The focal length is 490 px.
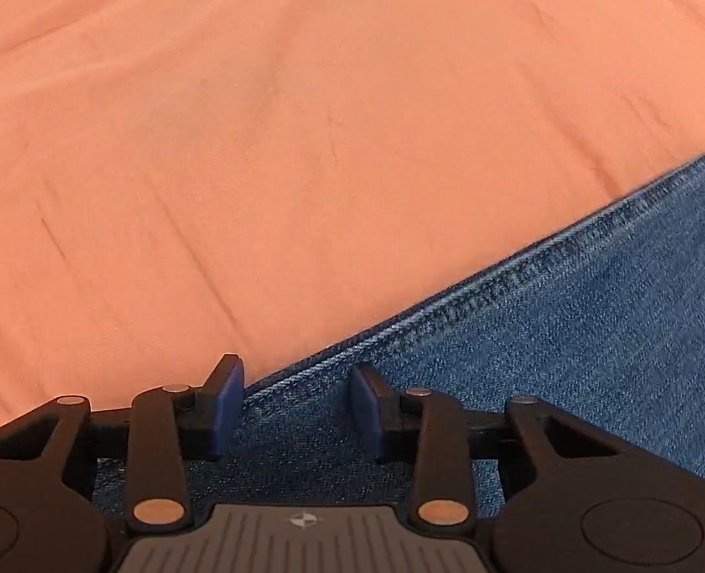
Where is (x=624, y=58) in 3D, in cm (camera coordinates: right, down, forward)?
(16.5, -12.9, 22.6)

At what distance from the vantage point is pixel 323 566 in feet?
0.172

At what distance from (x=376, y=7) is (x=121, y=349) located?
211 mm

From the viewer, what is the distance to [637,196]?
167 millimetres

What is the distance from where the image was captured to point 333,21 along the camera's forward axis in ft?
0.713

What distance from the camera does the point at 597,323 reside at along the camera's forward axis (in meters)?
0.148

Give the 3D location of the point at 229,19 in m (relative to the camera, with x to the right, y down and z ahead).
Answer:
(-0.061, -0.139, 0.215)

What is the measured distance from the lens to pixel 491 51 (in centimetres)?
21.3

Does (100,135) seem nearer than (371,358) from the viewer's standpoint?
No

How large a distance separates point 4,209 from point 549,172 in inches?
8.58

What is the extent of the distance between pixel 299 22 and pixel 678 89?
22.4cm

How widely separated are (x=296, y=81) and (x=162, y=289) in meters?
0.109

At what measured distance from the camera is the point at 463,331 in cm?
14.2

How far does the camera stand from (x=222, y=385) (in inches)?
4.08

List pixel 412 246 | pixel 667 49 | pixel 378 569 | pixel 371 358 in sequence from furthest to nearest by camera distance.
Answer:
pixel 667 49 > pixel 412 246 > pixel 371 358 > pixel 378 569

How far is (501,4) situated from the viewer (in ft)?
0.785

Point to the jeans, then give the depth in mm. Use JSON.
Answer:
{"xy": [593, 341], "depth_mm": 146}

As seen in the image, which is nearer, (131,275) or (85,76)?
(131,275)
